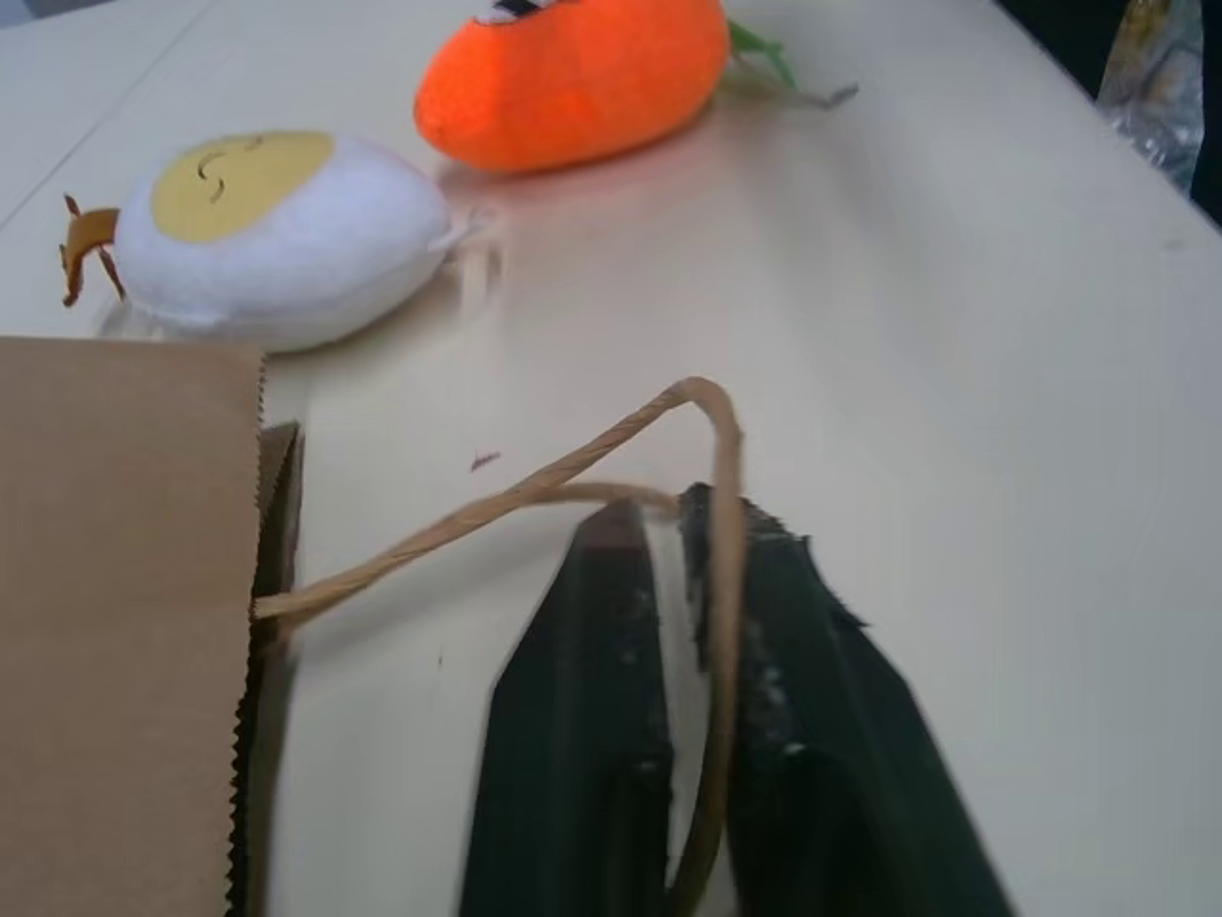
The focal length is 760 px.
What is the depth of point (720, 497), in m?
0.08
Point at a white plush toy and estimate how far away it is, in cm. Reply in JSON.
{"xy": [277, 239], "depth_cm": 17.7}
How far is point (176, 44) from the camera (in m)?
0.42
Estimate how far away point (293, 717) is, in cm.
12.0
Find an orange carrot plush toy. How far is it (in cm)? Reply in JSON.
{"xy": [545, 85], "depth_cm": 21.3}
